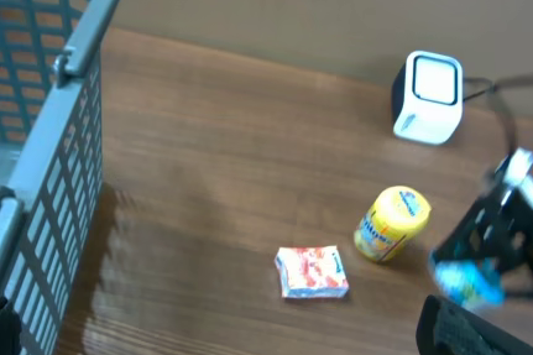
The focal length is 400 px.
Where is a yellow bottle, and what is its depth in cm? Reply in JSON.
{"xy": [395, 220], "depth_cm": 43.4}
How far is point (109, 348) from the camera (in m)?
0.402
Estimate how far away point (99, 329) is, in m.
0.412
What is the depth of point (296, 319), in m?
0.441
